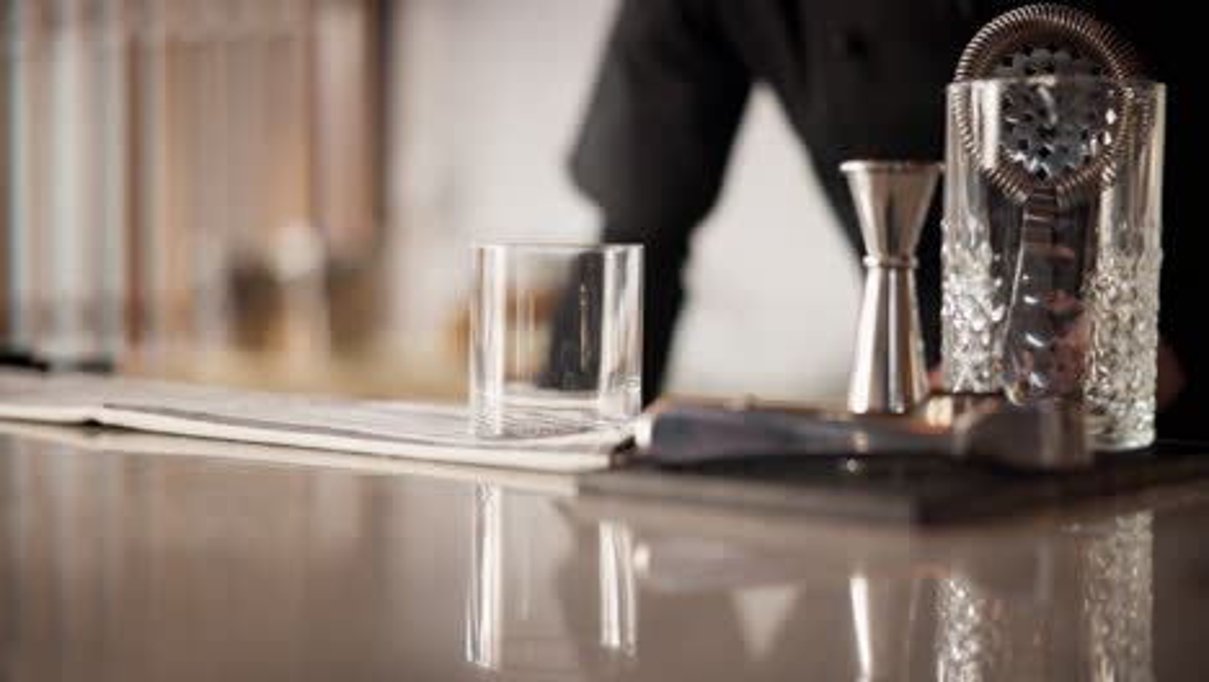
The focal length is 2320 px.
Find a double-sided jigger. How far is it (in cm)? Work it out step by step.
Location: (889, 282)
Edge pixels: (887, 412), (892, 161)
Span in the image = √((892 − 887)² + (412 − 161)²) = 251 px
True span ≈ 10.9 cm
Distance from the camera = focal length × true span / span in the image = 2320 × 10.9 / 251 = 100.7 cm
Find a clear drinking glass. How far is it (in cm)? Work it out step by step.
Location: (1055, 246)
Edge pixels: (1042, 78), (1096, 448)
Span in the image = √((1096 − 1042)² + (448 − 78)²) = 374 px
True span ≈ 16.0 cm
Distance from the camera = focal length × true span / span in the image = 2320 × 16.0 / 374 = 99.3 cm
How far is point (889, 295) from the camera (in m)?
1.02
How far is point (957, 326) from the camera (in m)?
1.02
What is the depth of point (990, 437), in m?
0.86
